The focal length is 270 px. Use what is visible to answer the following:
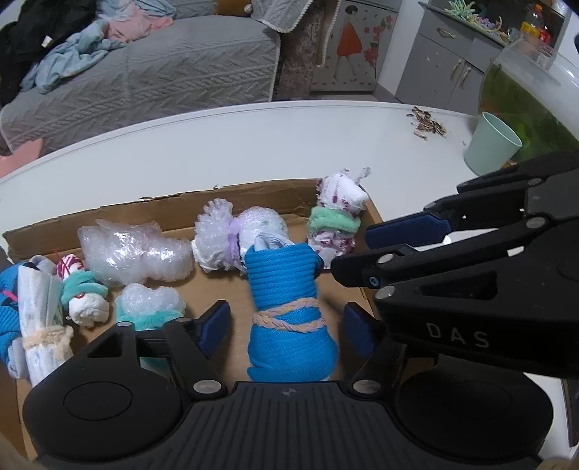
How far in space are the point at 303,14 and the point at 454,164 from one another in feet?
2.57

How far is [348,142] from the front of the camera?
0.985 feet

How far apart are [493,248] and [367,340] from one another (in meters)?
0.06

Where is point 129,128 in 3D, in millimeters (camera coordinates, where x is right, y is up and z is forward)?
(-205, 149, 277)

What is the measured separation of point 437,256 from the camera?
0.241 ft

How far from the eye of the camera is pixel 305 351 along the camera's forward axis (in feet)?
0.41

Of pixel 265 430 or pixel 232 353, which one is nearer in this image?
pixel 265 430

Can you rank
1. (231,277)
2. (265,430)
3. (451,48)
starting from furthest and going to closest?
(451,48) → (231,277) → (265,430)

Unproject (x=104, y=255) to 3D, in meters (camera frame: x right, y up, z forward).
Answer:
(-0.121, -0.006, 0.146)

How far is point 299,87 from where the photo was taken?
3.259ft

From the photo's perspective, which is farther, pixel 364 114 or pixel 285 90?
pixel 285 90

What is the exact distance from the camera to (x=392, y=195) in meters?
0.26

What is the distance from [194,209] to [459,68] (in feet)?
4.05

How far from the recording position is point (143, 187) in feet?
0.75

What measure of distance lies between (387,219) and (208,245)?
0.16m

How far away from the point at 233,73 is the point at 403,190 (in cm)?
83.2

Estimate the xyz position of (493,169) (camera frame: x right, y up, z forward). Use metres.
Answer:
(0.288, 0.109, 0.296)

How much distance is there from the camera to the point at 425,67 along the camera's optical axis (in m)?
0.96

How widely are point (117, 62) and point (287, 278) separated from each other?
0.98m

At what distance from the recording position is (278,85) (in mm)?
949

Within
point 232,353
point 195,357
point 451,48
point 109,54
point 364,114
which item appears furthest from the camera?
point 451,48

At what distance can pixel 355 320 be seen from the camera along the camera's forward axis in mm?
122

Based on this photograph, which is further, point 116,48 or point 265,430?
point 116,48
